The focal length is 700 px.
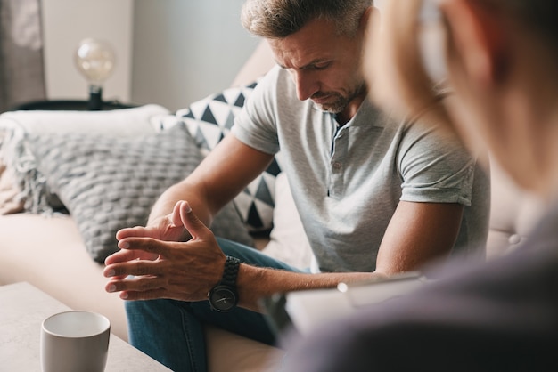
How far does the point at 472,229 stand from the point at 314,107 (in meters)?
0.42

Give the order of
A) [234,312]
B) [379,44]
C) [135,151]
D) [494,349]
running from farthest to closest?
[135,151] → [234,312] → [379,44] → [494,349]

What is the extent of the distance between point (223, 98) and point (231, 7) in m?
0.86

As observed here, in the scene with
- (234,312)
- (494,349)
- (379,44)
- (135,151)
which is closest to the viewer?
(494,349)

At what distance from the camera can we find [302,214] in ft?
4.99

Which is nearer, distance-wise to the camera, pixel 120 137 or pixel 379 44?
pixel 379 44

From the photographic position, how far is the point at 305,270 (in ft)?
5.26

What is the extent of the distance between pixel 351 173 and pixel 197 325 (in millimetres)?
435

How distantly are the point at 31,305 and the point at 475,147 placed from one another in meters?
0.97

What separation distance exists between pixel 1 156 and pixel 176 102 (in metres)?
1.29

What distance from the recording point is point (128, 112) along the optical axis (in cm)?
228

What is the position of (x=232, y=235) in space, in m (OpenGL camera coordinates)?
(-0.13, -0.13, -1.87)

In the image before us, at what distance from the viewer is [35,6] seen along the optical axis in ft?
9.78

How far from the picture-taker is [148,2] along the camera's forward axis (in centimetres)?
329

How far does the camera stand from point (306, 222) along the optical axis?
1.51 m

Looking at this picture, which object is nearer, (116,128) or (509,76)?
(509,76)

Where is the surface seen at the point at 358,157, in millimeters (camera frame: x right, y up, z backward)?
(161, 58, -1405)

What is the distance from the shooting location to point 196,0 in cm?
306

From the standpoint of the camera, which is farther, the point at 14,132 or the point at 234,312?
the point at 14,132

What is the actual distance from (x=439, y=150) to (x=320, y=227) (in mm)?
328

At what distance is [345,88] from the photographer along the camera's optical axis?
4.50 feet

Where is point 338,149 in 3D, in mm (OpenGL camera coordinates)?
(121, 73, -1421)

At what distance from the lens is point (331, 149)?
57.1 inches
